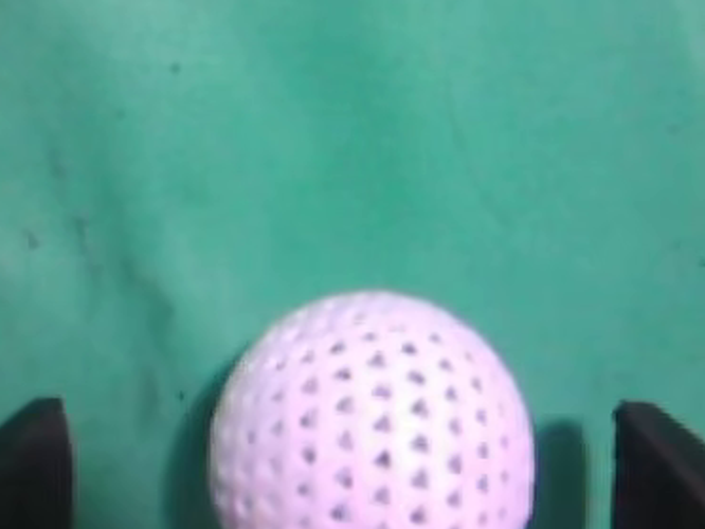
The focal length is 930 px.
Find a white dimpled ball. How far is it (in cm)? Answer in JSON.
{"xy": [372, 461], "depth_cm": 10.2}
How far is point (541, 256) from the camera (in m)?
0.138
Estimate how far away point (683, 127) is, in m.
0.137
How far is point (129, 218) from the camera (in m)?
0.135
